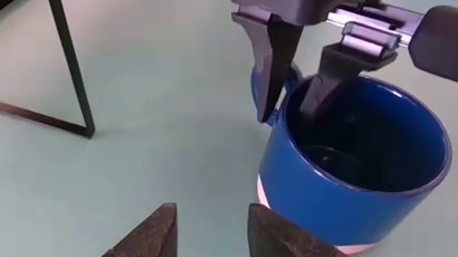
Still short of the navy mug after the jaws advance 60mm straight ahead? (yes/no)
Answer:
Yes
Looking at this frame, should the TCP go left to align with the navy mug? (yes/no)
Answer:
No
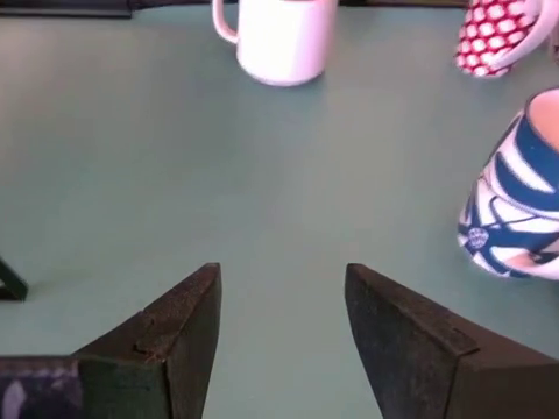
Still short of the blue-and-white patterned mug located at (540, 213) after the jaws advance 200mm straight ahead? (yes/no)
Answer:
No
Looking at this frame, should the TCP go left to align with the blue-and-white patterned mug? (yes/no)
Answer:
No
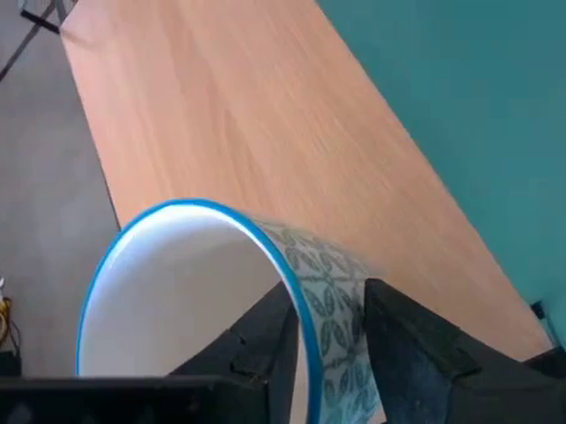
Still short of the white mug after the jaws advance 60mm straight ahead? (yes/no)
Answer:
No
Looking at this frame, should the TCP go left to align with the white mug? (yes/no)
Answer:
Yes
